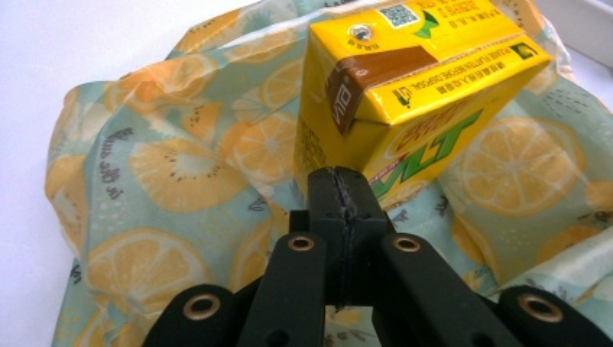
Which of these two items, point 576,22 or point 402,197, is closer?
point 402,197

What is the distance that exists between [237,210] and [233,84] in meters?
0.07

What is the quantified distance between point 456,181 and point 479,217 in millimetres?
22

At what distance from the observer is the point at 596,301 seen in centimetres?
9.7

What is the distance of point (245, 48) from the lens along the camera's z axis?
141 mm

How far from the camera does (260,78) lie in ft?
0.51

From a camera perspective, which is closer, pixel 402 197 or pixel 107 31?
pixel 402 197

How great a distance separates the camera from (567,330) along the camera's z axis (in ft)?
0.17

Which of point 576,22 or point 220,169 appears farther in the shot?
point 576,22

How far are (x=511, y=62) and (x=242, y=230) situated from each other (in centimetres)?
11.0

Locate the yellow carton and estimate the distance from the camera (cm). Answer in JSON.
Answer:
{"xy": [412, 87], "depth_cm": 8.7}

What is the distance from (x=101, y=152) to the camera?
111 millimetres

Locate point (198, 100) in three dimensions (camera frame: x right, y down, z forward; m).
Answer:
(-0.053, -0.036, 0.154)

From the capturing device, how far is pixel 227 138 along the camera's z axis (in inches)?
7.20

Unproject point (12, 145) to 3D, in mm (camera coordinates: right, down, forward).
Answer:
(-170, -16, 180)

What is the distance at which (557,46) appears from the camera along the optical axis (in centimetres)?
19.2

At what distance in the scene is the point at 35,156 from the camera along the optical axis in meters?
0.18

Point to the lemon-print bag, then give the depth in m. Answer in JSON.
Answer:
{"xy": [179, 166], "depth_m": 0.118}

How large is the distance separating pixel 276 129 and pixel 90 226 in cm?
11.5
